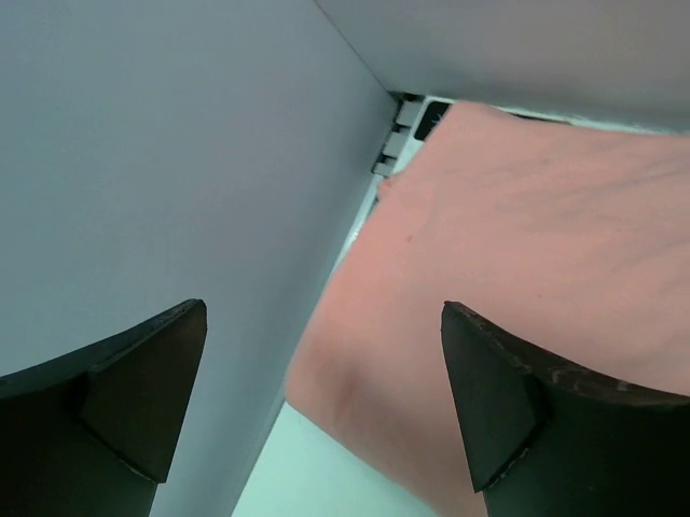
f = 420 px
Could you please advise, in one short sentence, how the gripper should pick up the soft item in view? Pinch a raised fold or edge gently between the two fingers and lift slowly.
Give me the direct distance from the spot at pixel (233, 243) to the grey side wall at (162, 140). Approx. 3.6 in.
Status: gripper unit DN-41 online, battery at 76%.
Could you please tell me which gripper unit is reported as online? Unit DN-41
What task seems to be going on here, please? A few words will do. Possibly picking up or folding a cloth.
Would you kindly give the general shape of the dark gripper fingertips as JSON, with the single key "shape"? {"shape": "tapered wedge"}
